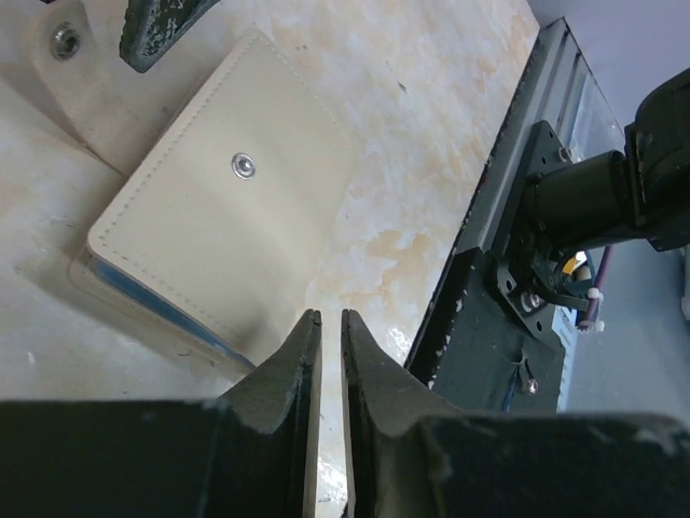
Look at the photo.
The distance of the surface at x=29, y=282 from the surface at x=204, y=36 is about 12 centimetres.
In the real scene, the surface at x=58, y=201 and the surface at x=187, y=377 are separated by 7 centimetres, point to point.
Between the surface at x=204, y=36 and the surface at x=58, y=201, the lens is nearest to the surface at x=58, y=201.
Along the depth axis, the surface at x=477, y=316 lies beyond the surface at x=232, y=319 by 14 centimetres.
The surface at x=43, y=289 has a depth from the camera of 13 centimetres.
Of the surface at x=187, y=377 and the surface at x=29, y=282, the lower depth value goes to the surface at x=29, y=282.
